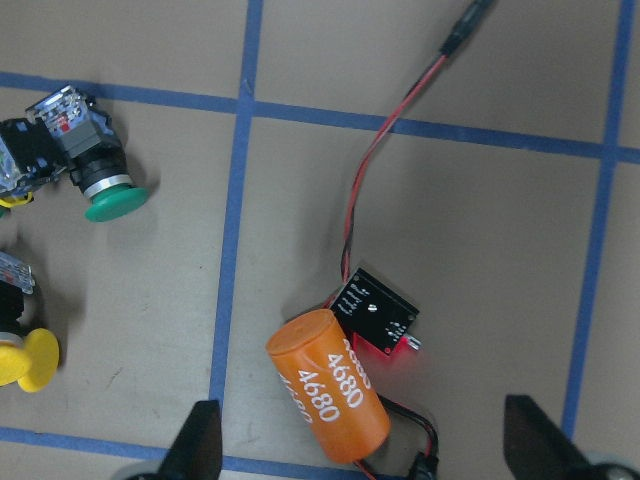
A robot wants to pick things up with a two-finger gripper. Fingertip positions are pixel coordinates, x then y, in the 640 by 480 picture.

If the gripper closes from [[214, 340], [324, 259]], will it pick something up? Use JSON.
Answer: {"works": false, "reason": "misses"}

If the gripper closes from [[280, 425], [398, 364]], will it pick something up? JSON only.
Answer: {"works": true}

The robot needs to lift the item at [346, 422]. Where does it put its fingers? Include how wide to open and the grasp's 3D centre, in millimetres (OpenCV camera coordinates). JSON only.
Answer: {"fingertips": [[283, 402], [377, 355]], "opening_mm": 66, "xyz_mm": [5, 86, 290]}

